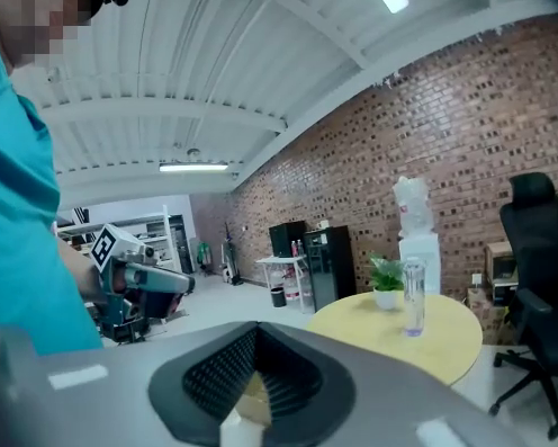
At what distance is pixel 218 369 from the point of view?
0.06 meters

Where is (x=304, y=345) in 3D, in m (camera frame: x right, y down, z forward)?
(0.014, 0.060, 0.072)

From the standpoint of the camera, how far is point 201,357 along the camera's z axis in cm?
5.4

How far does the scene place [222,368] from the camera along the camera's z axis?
0.06 meters

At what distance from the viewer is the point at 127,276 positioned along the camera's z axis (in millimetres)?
187

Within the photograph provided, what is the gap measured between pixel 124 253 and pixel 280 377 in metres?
0.28

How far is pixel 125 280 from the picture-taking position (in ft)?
0.61

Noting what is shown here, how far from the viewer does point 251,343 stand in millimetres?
89

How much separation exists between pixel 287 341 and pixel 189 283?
0.561 feet

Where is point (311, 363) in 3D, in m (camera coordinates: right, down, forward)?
(0.016, 0.061, 0.061)

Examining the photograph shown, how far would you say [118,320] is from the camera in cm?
17.0

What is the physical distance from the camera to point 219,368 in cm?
6.2

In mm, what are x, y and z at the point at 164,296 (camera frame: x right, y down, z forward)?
(-167, 108, 204)

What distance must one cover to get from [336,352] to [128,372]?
87mm

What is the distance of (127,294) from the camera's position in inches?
7.47
